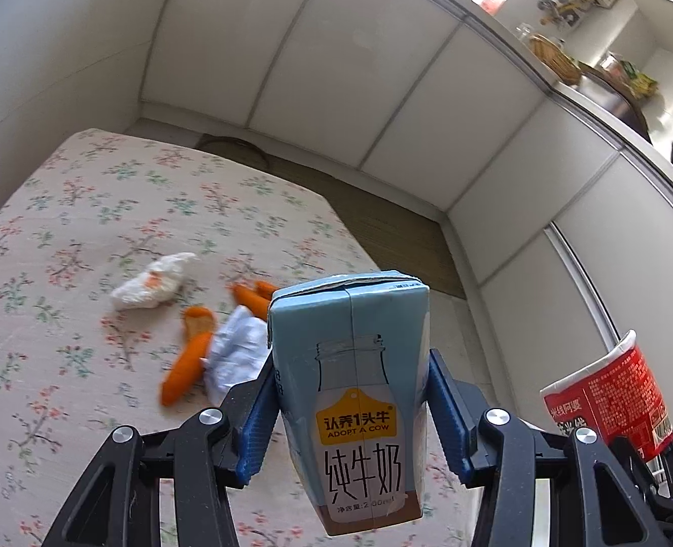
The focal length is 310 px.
farther from lens, the surface at 141,150 or the surface at 450,278 ... surface at 450,278
the surface at 569,157 depth value (inches) ... 26.4
the surface at 118,145 camera range (inches) ... 13.9
depth at the surface at 281,503 (inches) ... 8.1
direct distance the surface at 141,150–the surface at 514,347 (inches) ... 36.4
sensor-to-surface at 224,101 distance (inches) ... 32.0
